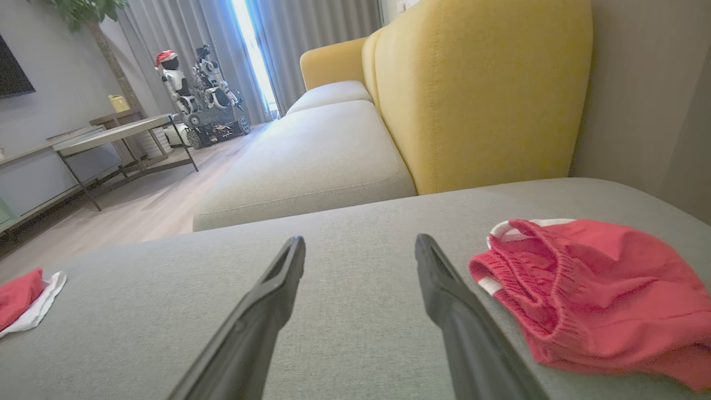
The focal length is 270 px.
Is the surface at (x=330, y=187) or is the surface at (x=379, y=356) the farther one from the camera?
the surface at (x=330, y=187)
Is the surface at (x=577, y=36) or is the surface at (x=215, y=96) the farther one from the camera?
the surface at (x=215, y=96)
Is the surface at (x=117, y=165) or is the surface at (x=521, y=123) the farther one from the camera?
the surface at (x=117, y=165)
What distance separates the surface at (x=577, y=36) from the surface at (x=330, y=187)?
approximately 52.7 centimeters
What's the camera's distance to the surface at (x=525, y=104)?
approximately 48.6 centimeters
